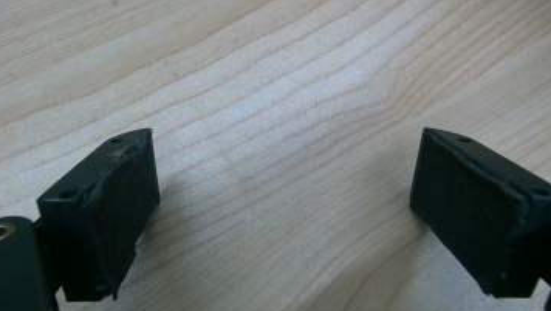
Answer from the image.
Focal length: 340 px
please estimate depth for point (373, 265)
Answer in a sentence.
Measured from the camera, point (373, 265) is 95 millimeters away.
Tell me which of point (251, 248) and point (259, 101) is more distant from the lens. Answer in a sentence.
From the camera's viewpoint, the farther of point (251, 248) and point (259, 101) is point (259, 101).
Please identify which of point (417, 127) and point (78, 249) is nearest the camera. Answer in a sentence.
In the depth comparison of point (417, 127) and point (78, 249), the closer one is point (78, 249).
Please tell me the depth of point (276, 260) as seen from the camera. Answer in a sentence.
Point (276, 260) is at a depth of 94 millimeters.
Can you tell how far point (550, 198) is from the camera? Answer in a sentence.
The depth at point (550, 198) is 56 millimeters.
distance point (259, 101) and point (417, 127)
Tell me briefly.
Straight-line distance, point (259, 101) to point (417, 127): 54 millimeters.
What distance is there between point (78, 249) and point (550, 198)? Answer in a sentence.
From point (78, 249) to point (550, 198) it is 80 millimeters.
